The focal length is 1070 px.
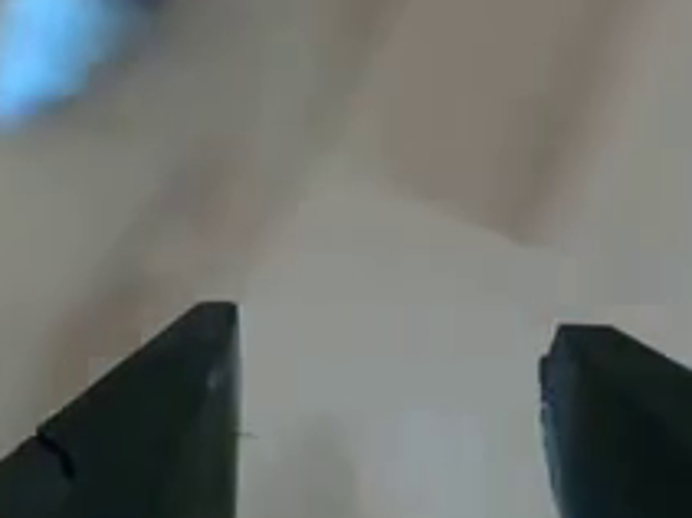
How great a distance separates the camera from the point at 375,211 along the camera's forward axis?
211mm

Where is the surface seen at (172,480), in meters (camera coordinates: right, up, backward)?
(-0.011, -0.014, -0.070)

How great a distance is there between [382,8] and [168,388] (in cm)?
15.5

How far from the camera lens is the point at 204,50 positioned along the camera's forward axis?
0.719 ft

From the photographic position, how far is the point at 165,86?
0.217 m

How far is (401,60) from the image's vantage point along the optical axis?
221 mm

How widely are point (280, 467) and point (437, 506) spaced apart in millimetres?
30

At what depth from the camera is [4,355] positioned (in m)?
0.204

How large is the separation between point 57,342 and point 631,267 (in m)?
0.111

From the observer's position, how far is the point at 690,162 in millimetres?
212

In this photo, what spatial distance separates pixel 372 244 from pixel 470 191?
23mm

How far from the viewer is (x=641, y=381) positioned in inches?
3.52

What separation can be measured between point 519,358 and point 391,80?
6.2 centimetres

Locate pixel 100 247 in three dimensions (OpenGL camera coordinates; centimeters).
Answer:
(-4.9, 0.3, -20.8)

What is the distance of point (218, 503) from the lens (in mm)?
87

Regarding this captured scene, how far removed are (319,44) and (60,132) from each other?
57 mm

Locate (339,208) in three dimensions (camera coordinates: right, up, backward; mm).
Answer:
(-2, 10, -211)

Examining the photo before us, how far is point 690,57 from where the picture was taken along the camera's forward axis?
0.220 m
